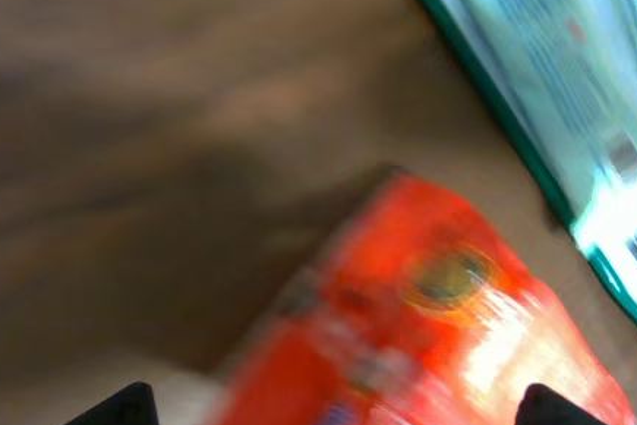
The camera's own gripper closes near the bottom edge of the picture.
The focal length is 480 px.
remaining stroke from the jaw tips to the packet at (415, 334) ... 0.036 m
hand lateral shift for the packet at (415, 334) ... 0.023 m to the right
